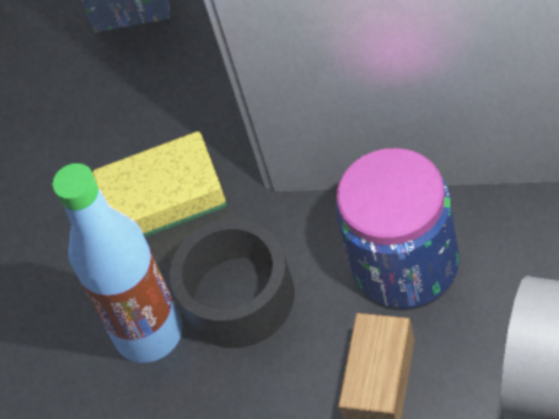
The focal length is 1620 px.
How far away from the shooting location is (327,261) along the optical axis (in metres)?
1.372

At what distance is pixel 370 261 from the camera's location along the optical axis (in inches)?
50.31

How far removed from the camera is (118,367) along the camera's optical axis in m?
1.351

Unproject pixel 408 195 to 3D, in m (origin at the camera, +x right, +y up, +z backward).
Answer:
(0.099, 0.011, -1.260)

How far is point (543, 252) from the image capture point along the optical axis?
4.404 feet

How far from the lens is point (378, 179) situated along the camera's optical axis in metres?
1.272

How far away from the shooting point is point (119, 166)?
1.422m

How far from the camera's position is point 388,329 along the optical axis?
1285mm

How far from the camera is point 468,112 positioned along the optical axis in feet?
4.266

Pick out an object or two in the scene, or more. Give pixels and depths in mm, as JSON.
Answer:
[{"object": "sponge", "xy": [163, 184], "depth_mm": 1403}, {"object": "bottle", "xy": [116, 270], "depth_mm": 1232}]

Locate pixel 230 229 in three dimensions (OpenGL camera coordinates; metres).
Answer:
(-0.041, -0.017, -1.350)
